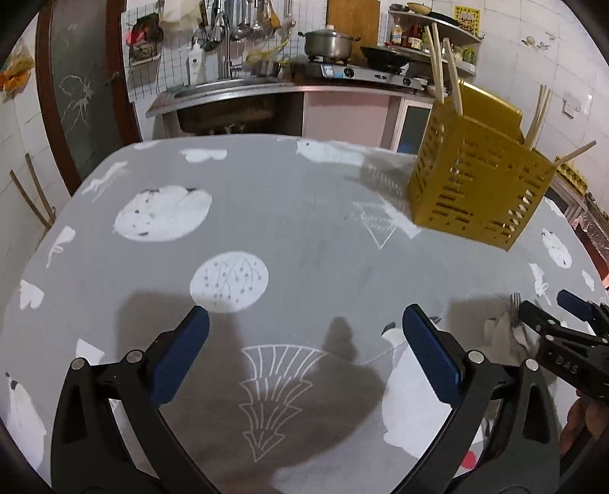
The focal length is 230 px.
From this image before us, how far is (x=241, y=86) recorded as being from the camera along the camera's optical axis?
2.411 feet

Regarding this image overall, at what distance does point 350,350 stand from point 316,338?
24 millimetres

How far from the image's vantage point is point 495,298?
17.1 centimetres

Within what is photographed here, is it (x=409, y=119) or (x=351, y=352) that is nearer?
(x=351, y=352)

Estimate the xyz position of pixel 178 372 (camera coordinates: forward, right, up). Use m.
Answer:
(0.072, -0.049, -0.051)

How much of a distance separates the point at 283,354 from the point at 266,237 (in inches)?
4.09

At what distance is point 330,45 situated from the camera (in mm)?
845

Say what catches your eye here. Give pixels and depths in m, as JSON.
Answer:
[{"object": "gas stove", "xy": [365, 72], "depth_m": 0.909}, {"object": "steel lidded pot", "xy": [328, 43], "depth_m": 0.834}]

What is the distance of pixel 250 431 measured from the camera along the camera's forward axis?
10.0 cm

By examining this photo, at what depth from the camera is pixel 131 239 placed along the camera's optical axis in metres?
0.19

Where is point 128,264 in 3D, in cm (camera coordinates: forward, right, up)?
(17.0, -16.1, -2.0)

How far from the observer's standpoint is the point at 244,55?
3.191 ft

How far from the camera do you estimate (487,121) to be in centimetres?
18.9

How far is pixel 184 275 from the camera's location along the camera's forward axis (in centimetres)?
17.2

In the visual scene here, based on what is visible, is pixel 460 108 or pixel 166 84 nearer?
pixel 460 108

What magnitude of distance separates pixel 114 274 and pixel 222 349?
0.416 feet

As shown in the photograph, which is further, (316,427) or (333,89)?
(333,89)

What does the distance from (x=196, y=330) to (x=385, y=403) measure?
11.9 centimetres
